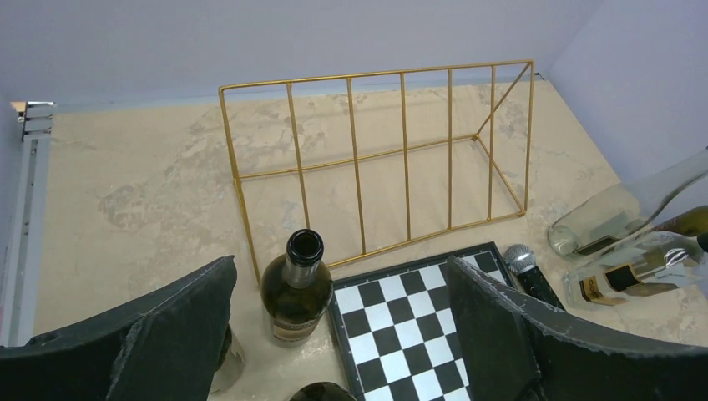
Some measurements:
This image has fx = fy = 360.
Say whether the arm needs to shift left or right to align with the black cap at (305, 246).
left
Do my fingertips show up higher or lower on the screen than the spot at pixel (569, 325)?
higher
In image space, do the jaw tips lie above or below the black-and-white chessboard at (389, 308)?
above
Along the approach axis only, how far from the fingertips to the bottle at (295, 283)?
approximately 7.3 centimeters
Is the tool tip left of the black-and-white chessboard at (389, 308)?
yes
